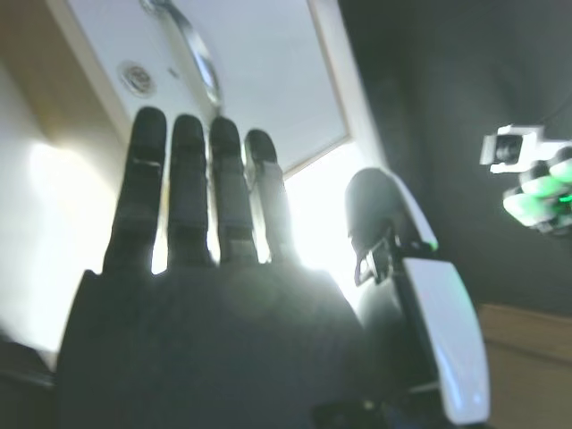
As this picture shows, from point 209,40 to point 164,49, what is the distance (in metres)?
0.052

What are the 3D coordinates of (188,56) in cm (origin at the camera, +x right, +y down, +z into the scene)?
(-8.6, -15.0, 24.0)

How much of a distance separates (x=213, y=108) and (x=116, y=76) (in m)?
0.079

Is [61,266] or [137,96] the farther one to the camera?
[61,266]

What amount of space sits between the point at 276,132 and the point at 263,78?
0.200 ft

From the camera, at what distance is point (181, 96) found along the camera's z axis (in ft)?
0.814

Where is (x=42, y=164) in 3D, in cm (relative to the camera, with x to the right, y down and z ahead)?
(-30.1, -8.1, 33.4)

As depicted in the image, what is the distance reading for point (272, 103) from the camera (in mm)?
331

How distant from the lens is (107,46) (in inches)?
8.07

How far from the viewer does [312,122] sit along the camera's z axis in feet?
1.268

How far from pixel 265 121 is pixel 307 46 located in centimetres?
14.1

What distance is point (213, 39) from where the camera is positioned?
268 millimetres

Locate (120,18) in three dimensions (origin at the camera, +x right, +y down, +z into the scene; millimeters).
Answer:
(-129, -164, 209)

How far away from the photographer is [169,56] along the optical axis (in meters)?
0.238

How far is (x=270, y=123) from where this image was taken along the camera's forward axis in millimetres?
331

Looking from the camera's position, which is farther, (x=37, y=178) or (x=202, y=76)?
(x=37, y=178)

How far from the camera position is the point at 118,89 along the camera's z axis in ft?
0.697

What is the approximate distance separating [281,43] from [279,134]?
110mm

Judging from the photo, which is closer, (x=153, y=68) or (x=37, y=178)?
(x=153, y=68)

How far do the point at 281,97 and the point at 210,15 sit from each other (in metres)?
0.113

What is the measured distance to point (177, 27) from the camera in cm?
23.3
